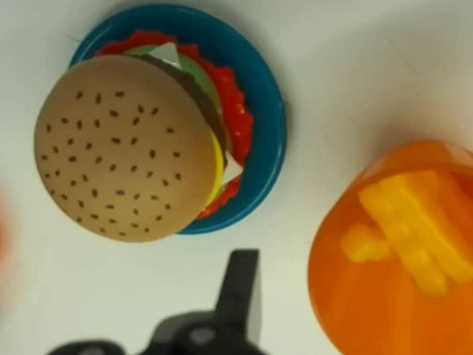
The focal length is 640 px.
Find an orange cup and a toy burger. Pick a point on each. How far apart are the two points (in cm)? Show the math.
Orange cup: pixel (448, 340), depth ~ 22.3 cm
Toy burger: pixel (158, 141), depth ~ 21.2 cm
Difference across the image ~ 12.0 cm
Depth difference = 22.3 - 21.2 = 1.1 cm
Distance = sqrt(difference across the image**2 + depth difference**2) = sqrt(12.0**2 + 1.1**2) = 12.1 cm
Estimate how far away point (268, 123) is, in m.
0.258
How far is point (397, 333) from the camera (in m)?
0.228
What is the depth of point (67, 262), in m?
0.311
